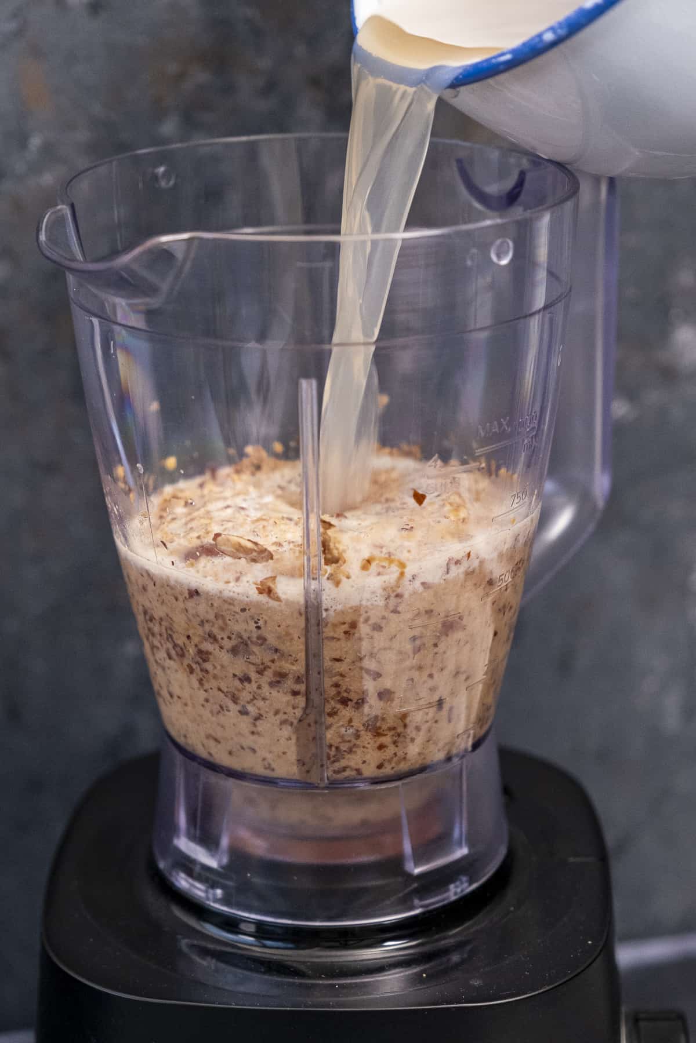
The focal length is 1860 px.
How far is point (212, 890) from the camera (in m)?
0.498
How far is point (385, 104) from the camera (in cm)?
47.3
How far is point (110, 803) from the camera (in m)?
0.554
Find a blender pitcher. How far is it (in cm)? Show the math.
Pixel: (253, 549)
Edge pixels: (303, 135), (340, 924)
Apparent size = √((340 − 303)² + (924 − 135)²) = 790 px
Real size ≈ 20.5 cm
Depth = focal length × real size ÷ apparent size = 1860 × 20.5 ÷ 790 = 48.3 cm
